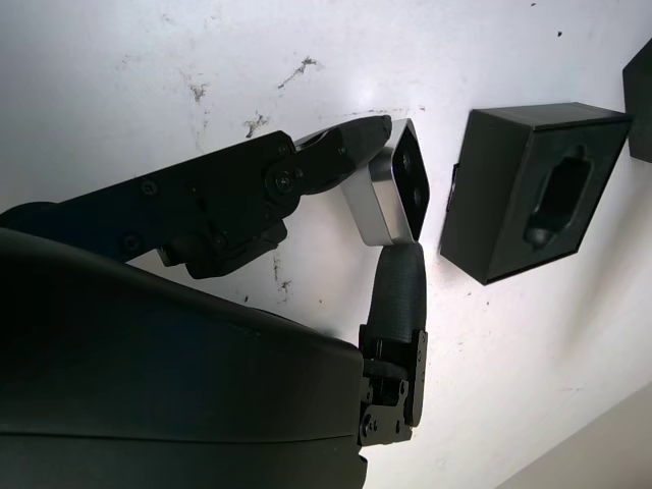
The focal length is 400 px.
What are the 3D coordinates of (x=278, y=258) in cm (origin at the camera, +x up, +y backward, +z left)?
(-0.6, -19.2, 2.7)

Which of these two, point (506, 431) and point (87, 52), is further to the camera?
point (506, 431)

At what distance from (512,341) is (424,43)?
275 mm

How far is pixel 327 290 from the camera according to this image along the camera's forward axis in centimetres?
21.9

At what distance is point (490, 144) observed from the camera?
0.643 ft

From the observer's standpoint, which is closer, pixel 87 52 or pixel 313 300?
pixel 87 52

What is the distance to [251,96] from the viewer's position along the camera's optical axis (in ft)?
0.50

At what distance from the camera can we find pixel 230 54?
0.466 feet

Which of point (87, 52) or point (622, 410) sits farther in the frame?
point (622, 410)

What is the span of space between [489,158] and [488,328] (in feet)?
0.56

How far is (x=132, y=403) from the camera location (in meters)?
0.05

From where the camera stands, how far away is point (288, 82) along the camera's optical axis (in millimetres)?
156

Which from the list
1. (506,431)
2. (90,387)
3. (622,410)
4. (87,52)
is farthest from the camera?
(622,410)

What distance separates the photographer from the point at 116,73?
0.426ft

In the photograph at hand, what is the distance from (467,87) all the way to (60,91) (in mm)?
169

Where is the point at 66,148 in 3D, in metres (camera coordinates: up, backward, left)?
(0.033, -0.133, 0.090)

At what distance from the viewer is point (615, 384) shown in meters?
0.56

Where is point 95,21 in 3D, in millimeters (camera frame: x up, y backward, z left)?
(68, -121, 73)

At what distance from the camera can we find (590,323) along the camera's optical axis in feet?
1.36

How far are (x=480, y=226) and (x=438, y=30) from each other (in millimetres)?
98

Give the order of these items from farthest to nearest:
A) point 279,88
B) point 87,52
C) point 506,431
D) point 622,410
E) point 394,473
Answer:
1. point 622,410
2. point 506,431
3. point 394,473
4. point 279,88
5. point 87,52

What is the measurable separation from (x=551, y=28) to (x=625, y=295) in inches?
13.31

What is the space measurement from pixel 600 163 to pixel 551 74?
2.18 inches
